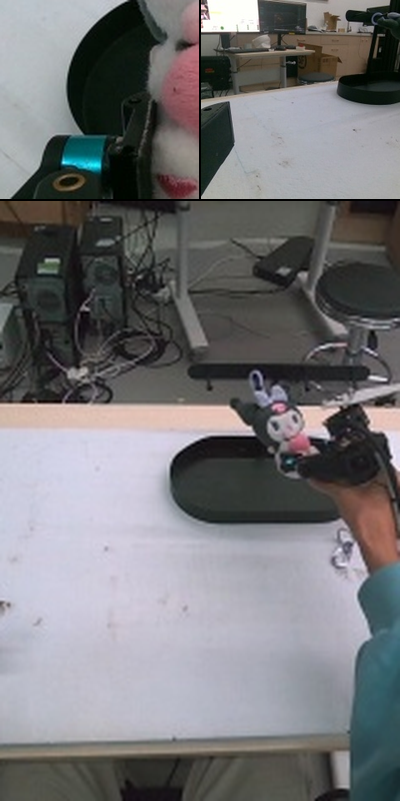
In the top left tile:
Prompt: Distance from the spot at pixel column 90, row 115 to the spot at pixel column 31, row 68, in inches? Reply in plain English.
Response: Measured point to point, the spot at pixel column 31, row 68 and the spot at pixel column 90, row 115 are 3.0 inches apart.

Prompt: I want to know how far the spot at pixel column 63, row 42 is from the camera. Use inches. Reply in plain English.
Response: Along the camera's viewing axis, the spot at pixel column 63, row 42 is 12.9 inches out.

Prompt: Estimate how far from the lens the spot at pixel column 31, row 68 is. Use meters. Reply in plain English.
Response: The spot at pixel column 31, row 68 appears at a camera distance of 0.322 meters.

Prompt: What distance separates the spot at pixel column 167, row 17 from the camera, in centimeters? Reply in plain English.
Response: In this image, the depth of the spot at pixel column 167, row 17 is roughly 9.0 centimeters.

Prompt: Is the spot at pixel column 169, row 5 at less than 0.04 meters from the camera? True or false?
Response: false

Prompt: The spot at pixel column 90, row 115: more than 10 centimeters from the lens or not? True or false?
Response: true

